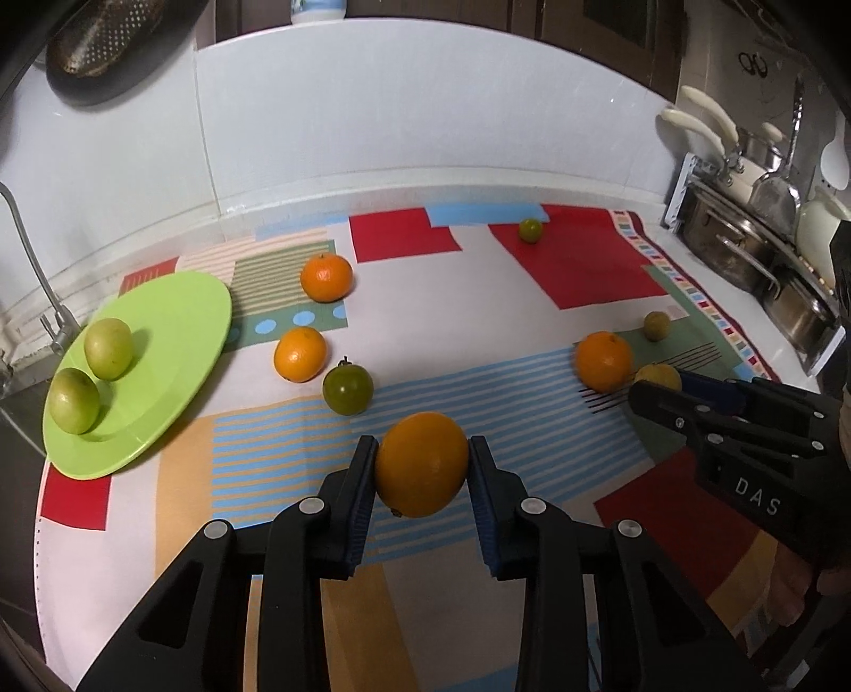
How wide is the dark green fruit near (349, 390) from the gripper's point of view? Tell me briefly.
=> Approximately 2.9 cm.
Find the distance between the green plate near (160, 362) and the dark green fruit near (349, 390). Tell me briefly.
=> Roughly 16.7 cm in a straight line.
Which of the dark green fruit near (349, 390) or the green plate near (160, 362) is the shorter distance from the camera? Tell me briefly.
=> Should be the dark green fruit.
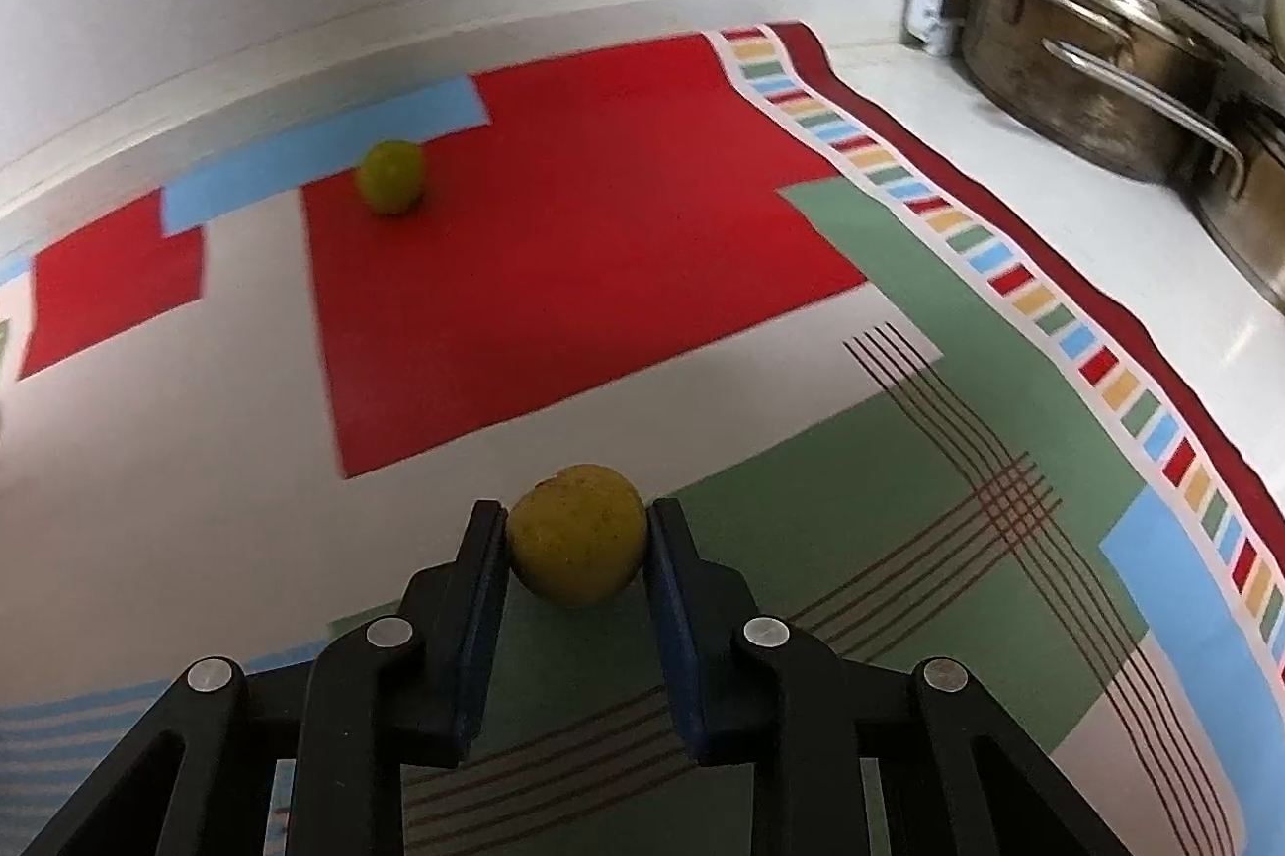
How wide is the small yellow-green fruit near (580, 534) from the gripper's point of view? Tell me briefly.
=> Approximately 2.5 cm.
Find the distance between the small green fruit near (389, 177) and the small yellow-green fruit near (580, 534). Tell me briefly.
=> Roughly 16.4 cm in a straight line.
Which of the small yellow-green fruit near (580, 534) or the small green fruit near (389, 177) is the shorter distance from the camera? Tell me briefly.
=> Should be the small yellow-green fruit.
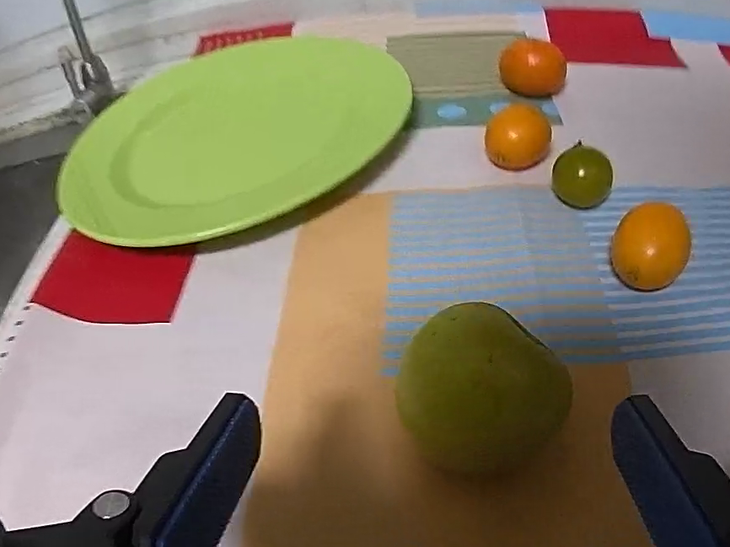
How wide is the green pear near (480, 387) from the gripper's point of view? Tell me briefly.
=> Approximately 4.6 cm.
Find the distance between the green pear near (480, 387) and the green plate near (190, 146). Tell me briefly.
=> Roughly 24.3 cm in a straight line.
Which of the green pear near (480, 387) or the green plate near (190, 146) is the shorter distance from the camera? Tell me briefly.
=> Should be the green pear.
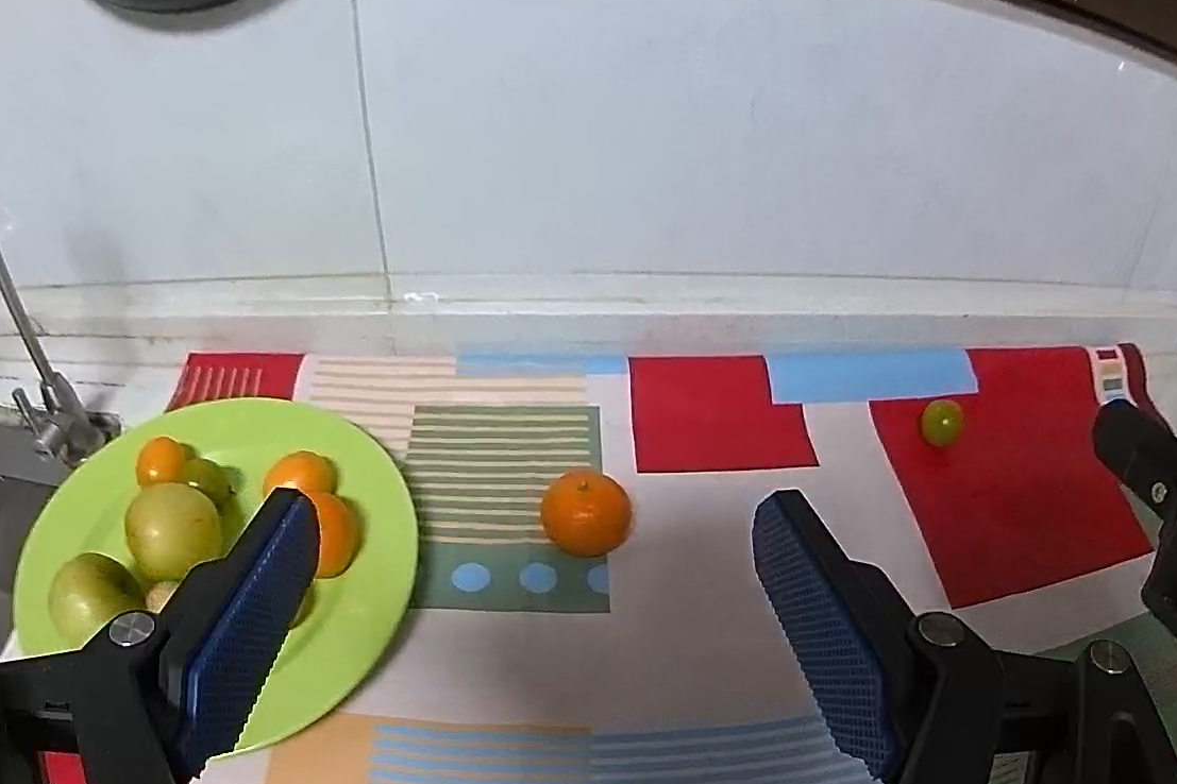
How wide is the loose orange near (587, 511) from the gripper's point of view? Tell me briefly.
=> Approximately 4.4 cm.
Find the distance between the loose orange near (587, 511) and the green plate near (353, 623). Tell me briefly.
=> Roughly 11.4 cm in a straight line.
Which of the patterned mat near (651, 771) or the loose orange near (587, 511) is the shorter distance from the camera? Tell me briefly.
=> Should be the patterned mat.
